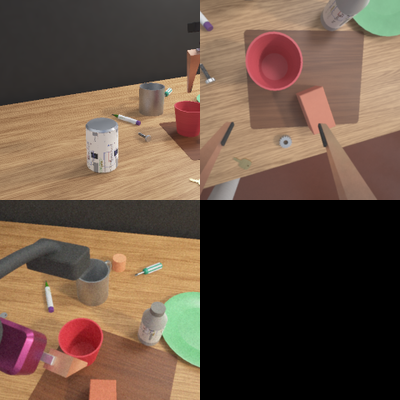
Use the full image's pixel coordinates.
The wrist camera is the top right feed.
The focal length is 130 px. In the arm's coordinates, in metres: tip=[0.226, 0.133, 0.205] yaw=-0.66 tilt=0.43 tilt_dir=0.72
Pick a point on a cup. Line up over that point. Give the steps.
Cup: at (273, 61)
Where the gripper would land: (275, 100)
Offset right in the image ≈ -0.004 m
Offset up in the image ≈ 0.087 m
Image right, in the arm's axes = (cos(yaw), sin(yaw)) = (cos(-0.66), sin(-0.66)) = (0.790, -0.613)
Image up, in the arm's axes = (-sin(yaw), cos(yaw)) = (0.613, 0.790)
Move = offset right × image right + offset up × image up = -0.004 × (0.790, -0.613) + 0.087 × (0.613, 0.790) = (0.050, 0.071) m
Goal = tip + move = (0.226, 0.133) + (0.050, 0.071) = (0.276, 0.204) m
Length of the move = √(0.050² + 0.071²) = 0.087 m
Lined up before moving (within 0.02 m)? 0.087 ≥ 0.02, so no
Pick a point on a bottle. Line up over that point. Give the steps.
Bottle: at (340, 12)
Where the gripper would land: (275, 100)
Offset right in the image ≈ 0.106 m
Offset up in the image ≈ 0.160 m
Image right, in the arm's axes = (cos(yaw), sin(yaw)) = (cos(-0.66), sin(-0.66)) = (0.790, -0.613)
Image up, in the arm's axes = (-sin(yaw), cos(yaw)) = (0.613, 0.790)
Move = offset right × image right + offset up × image up = 0.106 × (0.790, -0.613) + 0.160 × (0.613, 0.790) = (0.182, 0.061) m
Goal = tip + move = (0.226, 0.133) + (0.182, 0.061) = (0.408, 0.194) m
Length of the move = √(0.182² + 0.061²) = 0.192 m
Lined up before moving (within 0.02 m)? 0.192 ≥ 0.02, so no
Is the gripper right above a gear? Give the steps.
Gear: at (285, 143)
Where the gripper would land: (275, 100)
Offset right in the image ≈ 0.023 m
Offset up in the image ≈ -0.102 m
Image right, in the arm's axes = (cos(yaw), sin(yaw)) = (cos(-0.66), sin(-0.66)) = (0.790, -0.613)
Image up, in the arm's axes = (-sin(yaw), cos(yaw)) = (0.613, 0.790)
Move = offset right × image right + offset up × image up = 0.023 × (0.790, -0.613) + (-0.102) × (0.613, 0.790) = (-0.044, -0.095) m
Goal = tip + move = (0.226, 0.133) + (-0.044, -0.095) = (0.182, 0.038) m
Length of the move = √((-0.044)² + (-0.095)²) = 0.105 m
Lined up (within 0.02 m)? 0.105 ≥ 0.02, so no
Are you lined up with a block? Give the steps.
Block: at (315, 108)
Where the gripper would land: (275, 100)
Offset right in the image ≈ 0.080 m
Offset up in the image ≈ -0.008 m
Image right, in the arm's axes = (cos(yaw), sin(yaw)) = (cos(-0.66), sin(-0.66)) = (0.790, -0.613)
Image up, in the arm's axes = (-sin(yaw), cos(yaw)) = (0.613, 0.790)
Move = offset right × image right + offset up × image up = 0.080 × (0.790, -0.613) + (-0.008) × (0.613, 0.790) = (0.058, -0.055) m
Goal = tip + move = (0.226, 0.133) + (0.058, -0.055) = (0.284, 0.078) m
Length of the move = √(0.058² + (-0.055)²) = 0.080 m
Lined up (within 0.02 m)? 0.080 ≥ 0.02, so no
